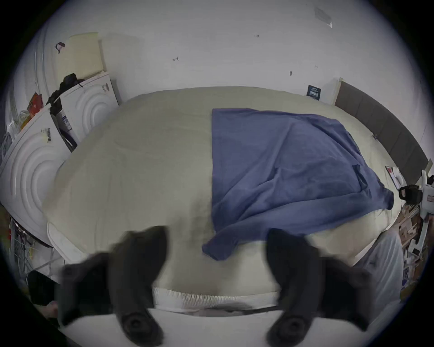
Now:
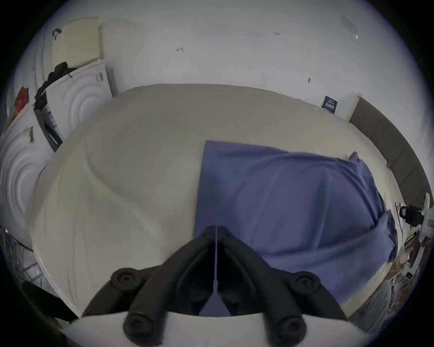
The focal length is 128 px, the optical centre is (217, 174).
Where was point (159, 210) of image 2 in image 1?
[181, 157]
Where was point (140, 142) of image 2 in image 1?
[160, 127]
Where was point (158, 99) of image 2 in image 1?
[164, 101]
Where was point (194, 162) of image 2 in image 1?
[201, 132]
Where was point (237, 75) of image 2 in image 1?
[227, 76]
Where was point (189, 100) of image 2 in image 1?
[190, 100]
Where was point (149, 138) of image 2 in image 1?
[166, 124]
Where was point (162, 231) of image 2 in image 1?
[184, 166]
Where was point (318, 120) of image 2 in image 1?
[298, 104]
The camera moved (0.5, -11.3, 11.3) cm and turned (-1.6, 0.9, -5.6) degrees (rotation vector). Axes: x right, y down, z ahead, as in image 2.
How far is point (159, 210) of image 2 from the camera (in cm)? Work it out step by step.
Same point in image 1: (181, 157)
Lens distortion: too large to triangulate
Estimated depth ≈ 17.9 cm
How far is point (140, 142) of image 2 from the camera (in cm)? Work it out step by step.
Same point in image 1: (160, 127)
Lens distortion: too large to triangulate
Estimated depth ≈ 27.5 cm
